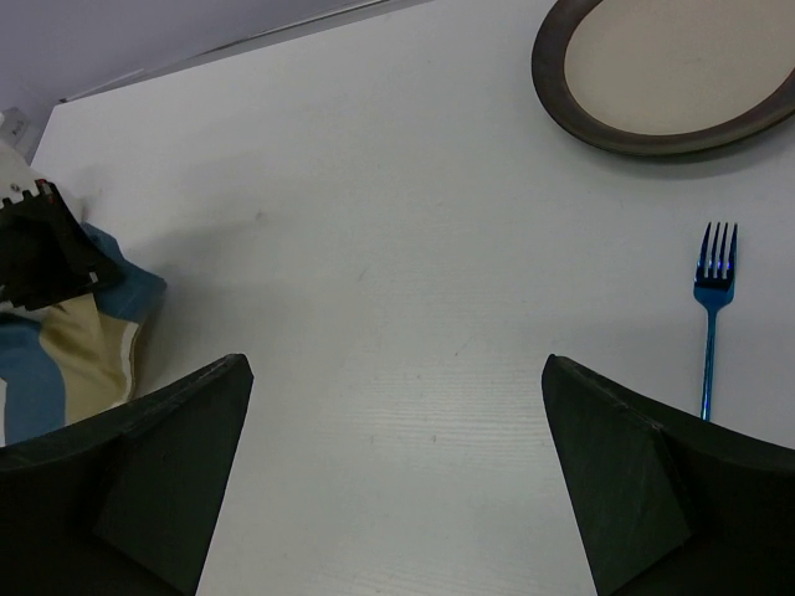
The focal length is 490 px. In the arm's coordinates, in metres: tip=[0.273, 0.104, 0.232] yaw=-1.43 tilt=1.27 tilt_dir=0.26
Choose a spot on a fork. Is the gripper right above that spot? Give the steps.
Fork: at (713, 286)
Spot straight below the gripper: (518, 439)
Error right in the picture ≈ 0.143 m
Error up in the picture ≈ 0.095 m
Picture right, in the arm's axes = (cos(yaw), sin(yaw)) = (cos(-1.43), sin(-1.43)) = (0.140, -0.990)
Picture up, in the arm's axes = (-sin(yaw), cos(yaw)) = (0.990, 0.140)
Move = error right * picture right + error up * picture up = 0.143 * (0.140, -0.990) + 0.095 * (0.990, 0.140) = (0.114, -0.128) m
New position = tip + move = (0.273, 0.104) + (0.114, -0.128) = (0.387, -0.024) m
Length of the move = sqrt(0.114^2 + (-0.128)^2) = 0.171 m
Lined up (within 0.02 m)? 0.171 >= 0.02, so no
